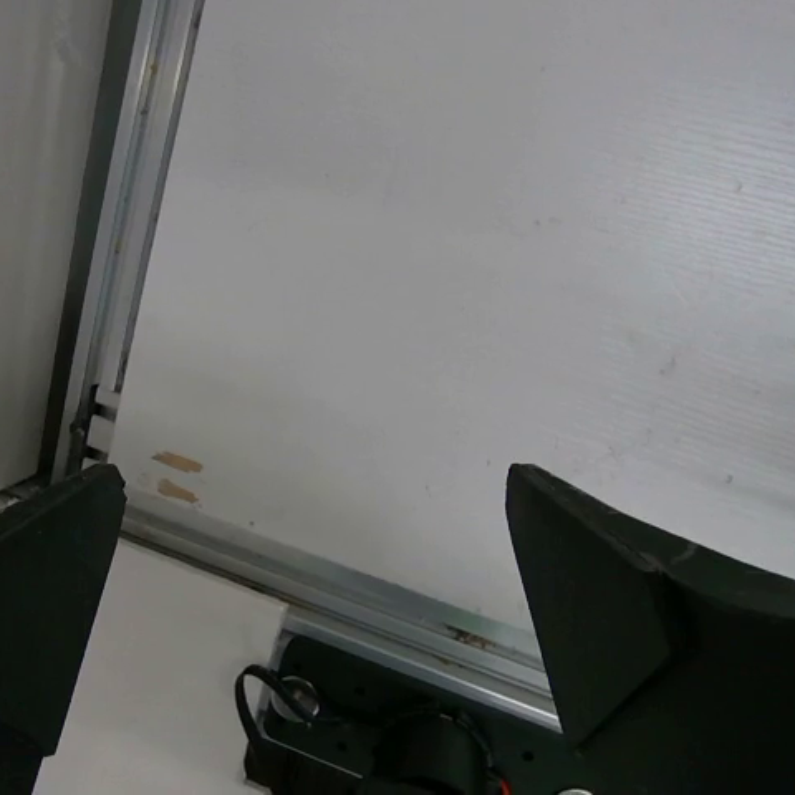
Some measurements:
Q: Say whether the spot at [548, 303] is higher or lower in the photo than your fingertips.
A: higher
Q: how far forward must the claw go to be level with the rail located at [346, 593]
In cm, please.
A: 7.0
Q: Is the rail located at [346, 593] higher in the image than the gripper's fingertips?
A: no
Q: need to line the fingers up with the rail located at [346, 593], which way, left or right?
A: right
